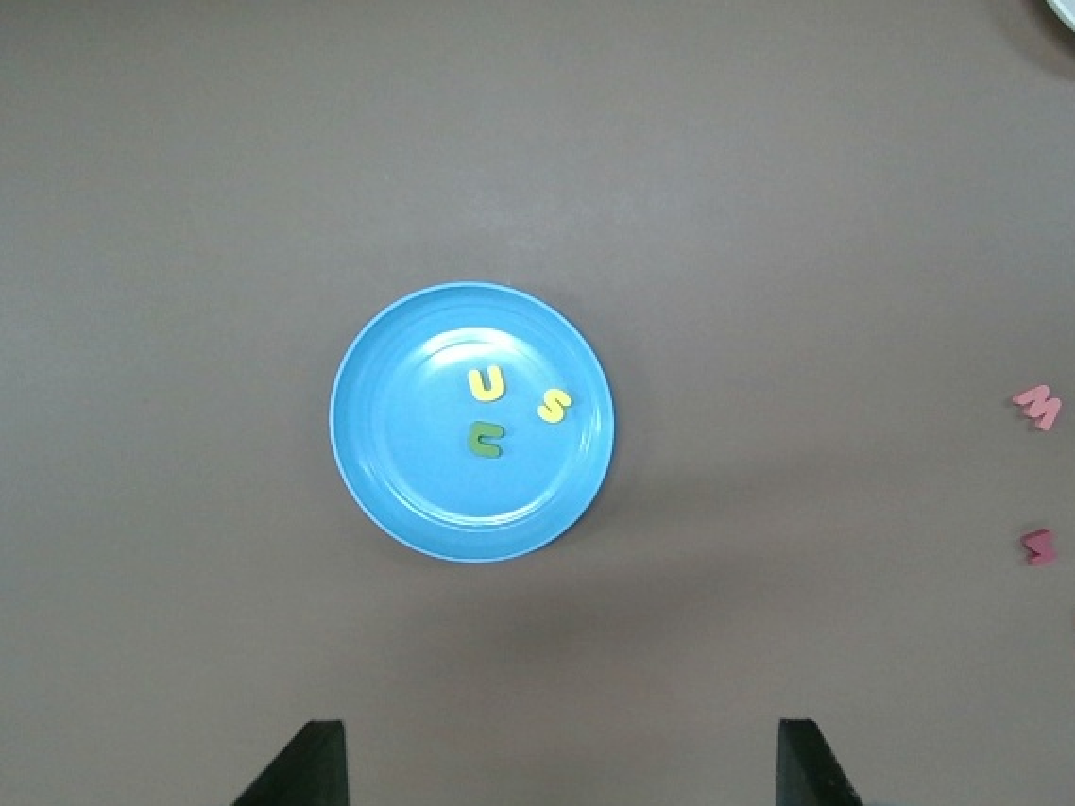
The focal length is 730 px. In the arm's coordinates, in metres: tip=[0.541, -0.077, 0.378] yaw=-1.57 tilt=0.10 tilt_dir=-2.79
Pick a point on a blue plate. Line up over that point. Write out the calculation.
Blue plate: pixel (473, 403)
Where the gripper would land: (578, 452)
Error right in the image ≈ -0.074 m
Error up in the image ≈ 0.037 m
Image right, in the arm's axes = (cos(yaw), sin(yaw)) = (cos(-1.57), sin(-1.57)) = (0.001, -1.000)
Image up, in the arm's axes = (-sin(yaw), cos(yaw)) = (1.000, 0.001)
Move = error right × image right + error up × image up = -0.074 × (0.001, -1.000) + 0.037 × (1.000, 0.001) = (0.037, 0.074) m
Goal = tip + move = (0.541, -0.077) + (0.037, 0.074) = (0.578, -0.003) m
Length of the move = √(0.037² + 0.074²) = 0.083 m
Lined up before the move (within 0.02 m)? 0.083 ≥ 0.02, so no
